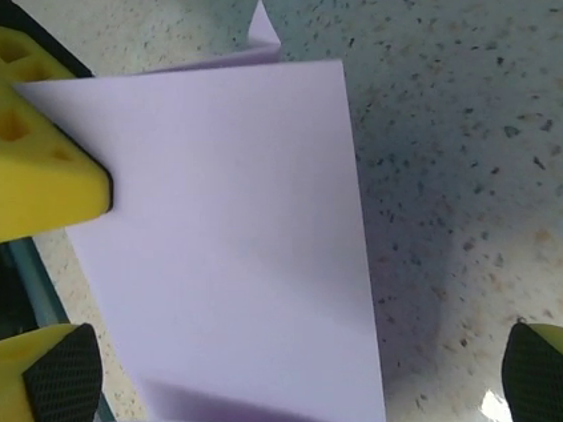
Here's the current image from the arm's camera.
the paper located at (x=225, y=265) distance (gripper tips) (meters): 0.046
